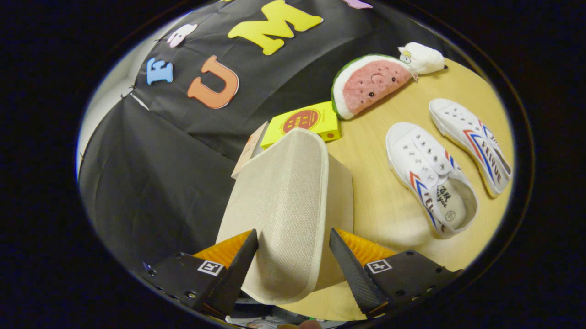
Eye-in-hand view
1. Answer this for the image: the watermelon plush near 368,85 closer to the camera than the pale wooden worktop near 389,214?
[A] Yes [B] No
B
2. How far off is the yellow carton near 304,123 from whoever took this picture?
[A] 165.6 cm [B] 85.5 cm [C] 44.2 cm
C
3. Is it more than 12 cm from the camera to the spot at 396,108?
[A] Yes [B] No
A
4. Tell me the distance from the viewpoint to the spot at 371,230.
[A] 20.8 cm [B] 4.1 cm [C] 7.1 cm [D] 12.1 cm
A
5. Need depth of the spot at 246,84 from the camera.
[A] 60.1 cm [B] 33.4 cm
A
